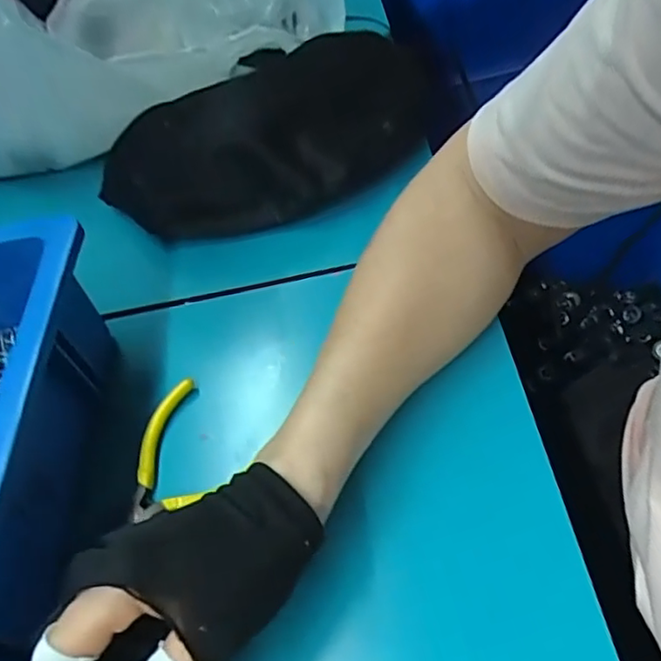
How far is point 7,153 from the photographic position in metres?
0.54

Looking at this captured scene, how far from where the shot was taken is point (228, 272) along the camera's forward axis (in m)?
0.48

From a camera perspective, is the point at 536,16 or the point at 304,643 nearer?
the point at 304,643

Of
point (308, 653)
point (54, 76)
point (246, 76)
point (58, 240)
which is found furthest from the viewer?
point (246, 76)

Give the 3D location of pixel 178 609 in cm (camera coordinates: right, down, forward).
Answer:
(-5.8, 10.7, 23.3)

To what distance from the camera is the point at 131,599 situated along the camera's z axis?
231 mm

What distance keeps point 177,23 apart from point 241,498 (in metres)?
0.46

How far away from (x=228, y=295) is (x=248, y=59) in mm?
188

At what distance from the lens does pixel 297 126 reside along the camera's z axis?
1.513 ft

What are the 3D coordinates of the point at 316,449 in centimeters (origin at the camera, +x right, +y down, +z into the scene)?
(-0.7, 5.4, 27.7)

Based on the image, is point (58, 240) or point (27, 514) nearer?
point (27, 514)

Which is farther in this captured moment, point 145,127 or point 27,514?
point 145,127

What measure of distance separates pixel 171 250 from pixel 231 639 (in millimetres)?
305

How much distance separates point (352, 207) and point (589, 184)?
204mm

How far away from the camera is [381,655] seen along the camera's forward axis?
302 millimetres

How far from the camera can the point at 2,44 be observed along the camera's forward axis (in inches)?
15.61

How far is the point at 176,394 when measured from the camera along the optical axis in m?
0.37

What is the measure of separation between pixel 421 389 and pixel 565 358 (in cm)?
69.0

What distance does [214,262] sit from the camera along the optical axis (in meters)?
0.47

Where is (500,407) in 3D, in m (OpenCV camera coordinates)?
(0.094, 0.042, 0.335)

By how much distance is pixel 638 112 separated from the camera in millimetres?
250

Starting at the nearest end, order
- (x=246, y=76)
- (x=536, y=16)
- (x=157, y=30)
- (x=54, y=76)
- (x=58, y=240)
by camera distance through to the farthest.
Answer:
(x=58, y=240), (x=54, y=76), (x=246, y=76), (x=157, y=30), (x=536, y=16)

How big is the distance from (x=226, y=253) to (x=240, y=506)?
0.25 meters
